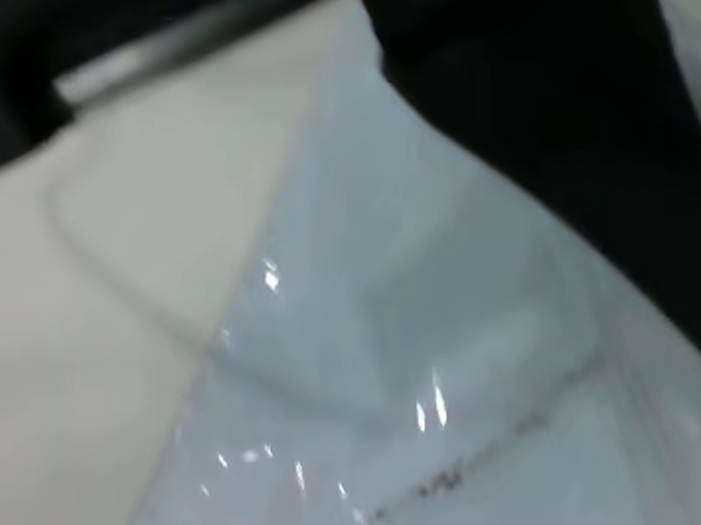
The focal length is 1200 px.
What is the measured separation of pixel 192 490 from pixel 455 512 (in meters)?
0.064

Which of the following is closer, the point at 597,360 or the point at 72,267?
the point at 597,360

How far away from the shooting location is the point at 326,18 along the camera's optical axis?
1.043 feet

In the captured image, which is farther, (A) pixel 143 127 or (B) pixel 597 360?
(A) pixel 143 127

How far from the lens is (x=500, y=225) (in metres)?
0.293

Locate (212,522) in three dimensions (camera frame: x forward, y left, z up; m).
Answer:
(0.291, 0.033, -0.063)

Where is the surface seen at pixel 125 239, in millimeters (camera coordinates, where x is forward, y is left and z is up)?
(316, 58, 6)

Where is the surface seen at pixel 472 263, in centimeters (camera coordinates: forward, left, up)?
(29.4, -3.0, 0.0)

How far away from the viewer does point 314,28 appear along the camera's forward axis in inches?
12.51

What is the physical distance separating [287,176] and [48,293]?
0.070 metres

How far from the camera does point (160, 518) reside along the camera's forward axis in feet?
0.962

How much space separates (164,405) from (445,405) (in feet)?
0.229

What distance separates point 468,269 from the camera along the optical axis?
29.4 cm

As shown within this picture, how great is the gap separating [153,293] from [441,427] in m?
0.082

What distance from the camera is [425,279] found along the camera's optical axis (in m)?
0.296

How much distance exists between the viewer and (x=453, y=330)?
29.2 centimetres

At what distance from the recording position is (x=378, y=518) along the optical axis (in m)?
0.286

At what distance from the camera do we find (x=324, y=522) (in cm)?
28.9

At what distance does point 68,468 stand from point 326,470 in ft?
0.215

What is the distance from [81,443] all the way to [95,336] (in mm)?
27

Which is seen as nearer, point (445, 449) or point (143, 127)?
point (445, 449)
